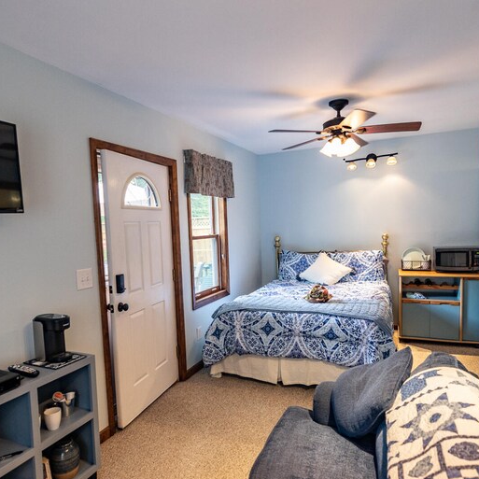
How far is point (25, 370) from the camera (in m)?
1.97
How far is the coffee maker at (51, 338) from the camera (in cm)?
216.6
